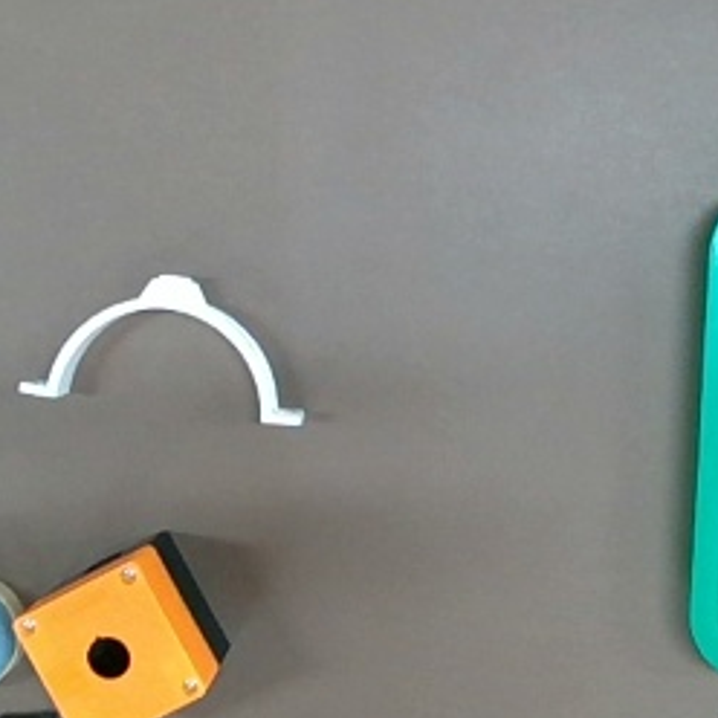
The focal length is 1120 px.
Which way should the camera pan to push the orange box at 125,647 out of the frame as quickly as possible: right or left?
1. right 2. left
1
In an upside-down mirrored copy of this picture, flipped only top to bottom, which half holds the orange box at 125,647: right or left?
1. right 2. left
2
